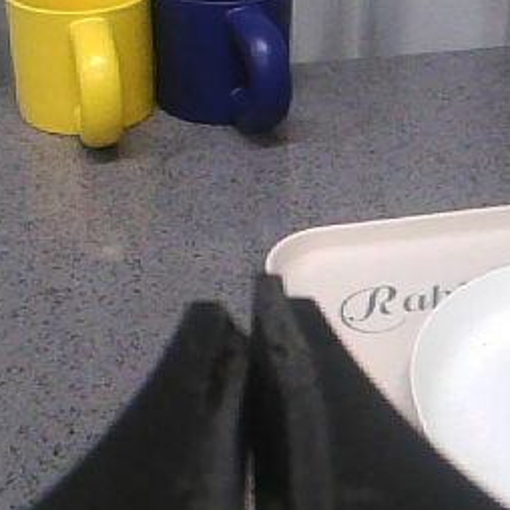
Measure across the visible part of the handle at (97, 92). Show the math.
Real span ≈ 7.2 cm
Edge pixels: (92, 19), (102, 145)
Span in the image = √((102 − 92)² + (145 − 19)²) = 126 px
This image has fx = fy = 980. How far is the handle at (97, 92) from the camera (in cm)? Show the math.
Distance = focal length × real span / span in the image = 980 × 7.2 / 126 = 56.0 cm
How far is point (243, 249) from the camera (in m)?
0.487
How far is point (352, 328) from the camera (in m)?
0.429
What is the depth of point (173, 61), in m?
0.609
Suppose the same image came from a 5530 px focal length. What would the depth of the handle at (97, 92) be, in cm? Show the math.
Distance = focal length × real span / span in the image = 5530 × 7.2 / 126 = 316.0 cm
